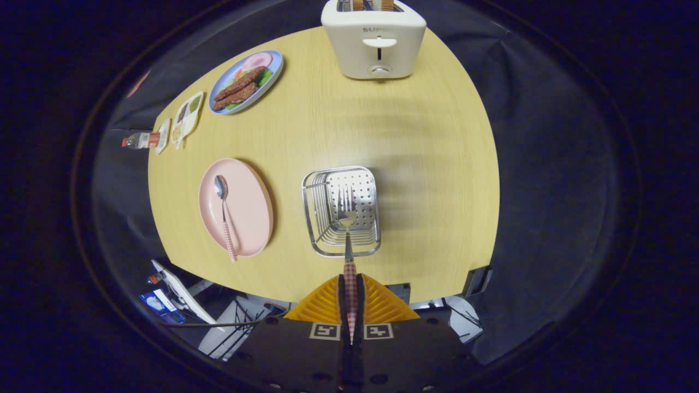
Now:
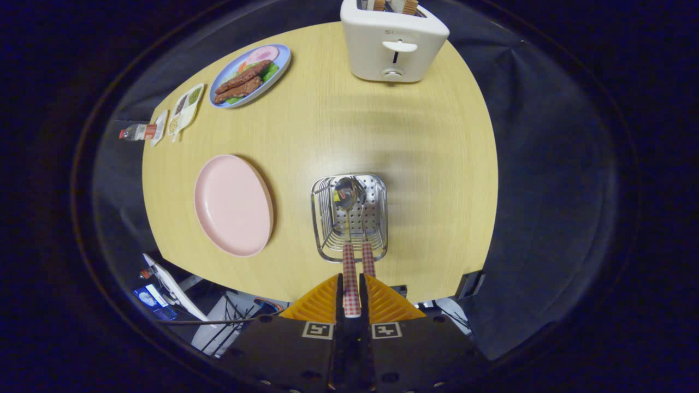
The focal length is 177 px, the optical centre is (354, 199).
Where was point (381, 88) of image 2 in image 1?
[372, 85]
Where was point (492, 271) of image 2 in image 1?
[500, 266]
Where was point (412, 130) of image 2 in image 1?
[405, 125]
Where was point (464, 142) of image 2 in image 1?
[460, 135]
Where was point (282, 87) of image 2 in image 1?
[277, 91]
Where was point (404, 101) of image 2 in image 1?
[396, 97]
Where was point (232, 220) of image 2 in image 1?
[235, 221]
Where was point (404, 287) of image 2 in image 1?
[407, 285]
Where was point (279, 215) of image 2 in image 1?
[279, 215]
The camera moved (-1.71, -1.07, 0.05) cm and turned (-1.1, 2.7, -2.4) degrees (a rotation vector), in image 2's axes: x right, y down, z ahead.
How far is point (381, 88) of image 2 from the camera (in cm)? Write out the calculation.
Match in image 1: (372, 85)
Lens distortion: too large to triangulate
Depth by eye ≈ 23.9 cm
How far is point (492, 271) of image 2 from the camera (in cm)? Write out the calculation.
Match in image 1: (500, 266)
Lens distortion: too large to triangulate
Depth by eye ≈ 25.4 cm
